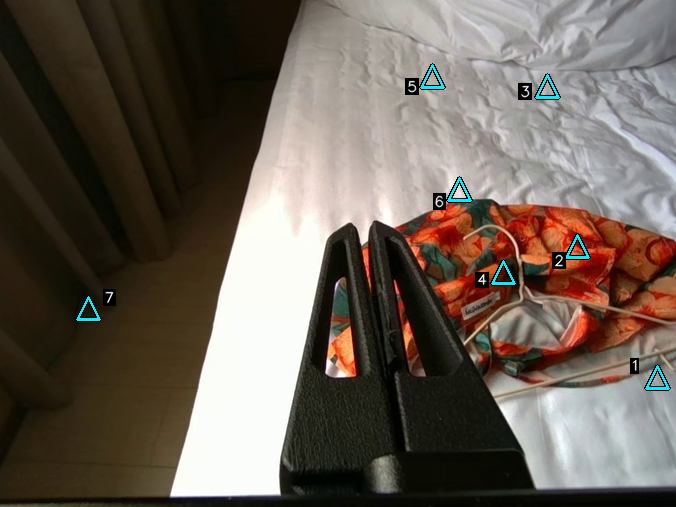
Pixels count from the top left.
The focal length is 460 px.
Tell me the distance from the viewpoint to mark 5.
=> about 42.7 inches
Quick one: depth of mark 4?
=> about 23.6 inches
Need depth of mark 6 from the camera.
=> about 32.2 inches
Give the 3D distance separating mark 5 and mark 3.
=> about 10.0 inches
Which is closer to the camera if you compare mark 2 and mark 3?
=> mark 2
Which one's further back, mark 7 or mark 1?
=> mark 7
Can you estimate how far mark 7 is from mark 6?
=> about 42.0 inches
